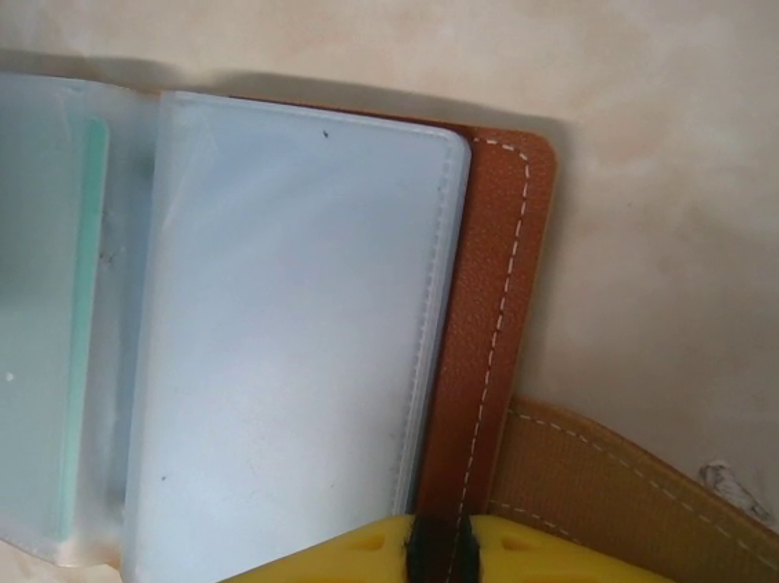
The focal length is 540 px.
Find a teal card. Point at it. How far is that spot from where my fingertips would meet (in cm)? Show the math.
Where the fingertips would meet: pixel (445, 541), depth ≈ 9.3 cm
Teal card: pixel (82, 346), depth ≈ 10.3 cm
Ahead = object depth - fingertip depth = 10.3 - 9.3 = 1.0 cm
Right of the fingertips ≈ -7.0 cm
Down from the fingertips ≈ -3.3 cm
Straight-line distance = √(ahead² + right² + down²) = √(1.0² + (-7.0)² + (-3.3)²) = 7.8 cm
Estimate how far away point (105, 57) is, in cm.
11.3
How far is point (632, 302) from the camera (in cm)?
8.3
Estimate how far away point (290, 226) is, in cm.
8.7
